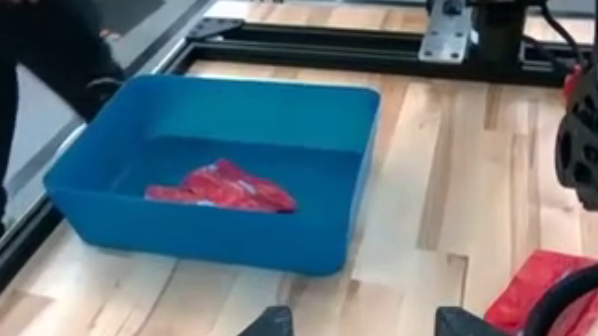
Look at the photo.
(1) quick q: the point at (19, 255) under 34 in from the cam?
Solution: Yes.
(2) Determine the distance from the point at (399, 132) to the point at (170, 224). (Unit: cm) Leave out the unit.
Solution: 26.7
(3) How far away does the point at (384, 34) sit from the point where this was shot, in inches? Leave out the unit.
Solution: 29.8
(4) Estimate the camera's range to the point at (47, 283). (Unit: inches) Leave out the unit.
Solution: 19.0
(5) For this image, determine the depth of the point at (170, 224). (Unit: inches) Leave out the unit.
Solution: 18.3
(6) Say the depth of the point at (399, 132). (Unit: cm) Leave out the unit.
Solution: 61.8
